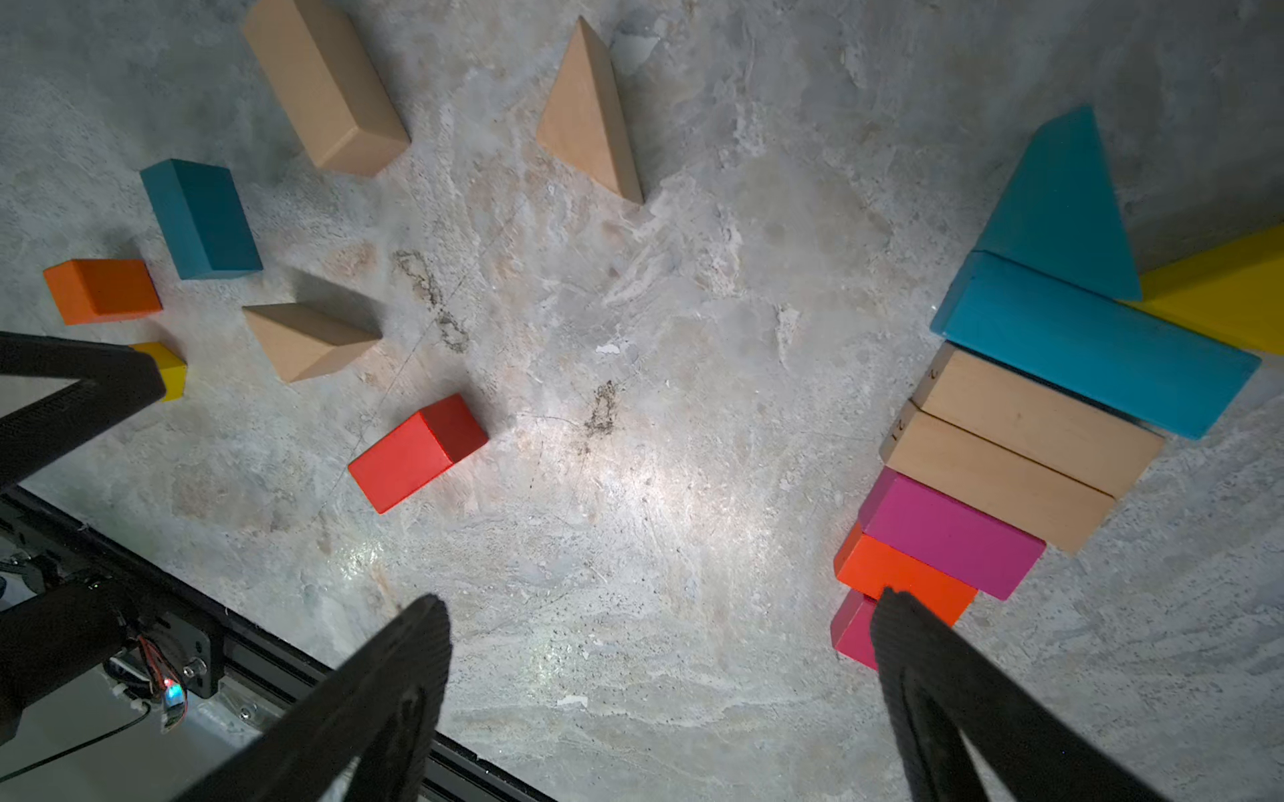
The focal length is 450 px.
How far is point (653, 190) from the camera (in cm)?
19.3
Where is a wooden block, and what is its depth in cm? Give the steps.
Pixel: (301, 35)
Endpoints: (282, 105), (369, 60)
Span in pixels = sqrt((369 - 282)**2 + (105 - 60)**2) = 98 px
Physical span ~ 4.1 cm
Depth = focal length * physical span / span in pixels = 450 * 4.1 / 98 = 18.8 cm
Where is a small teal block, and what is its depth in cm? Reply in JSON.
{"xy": [1045, 327], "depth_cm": 15.6}
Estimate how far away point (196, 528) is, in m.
0.310
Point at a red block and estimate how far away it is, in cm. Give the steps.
Pixel: (439, 436)
Endpoints: (399, 425), (435, 478)
Span in pixels = sqrt((435 - 399)**2 + (478 - 425)**2) = 64 px
Physical span ~ 2.9 cm
Depth = focal length * physical span / span in pixels = 450 * 2.9 / 64 = 20.4 cm
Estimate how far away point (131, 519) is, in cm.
32.4
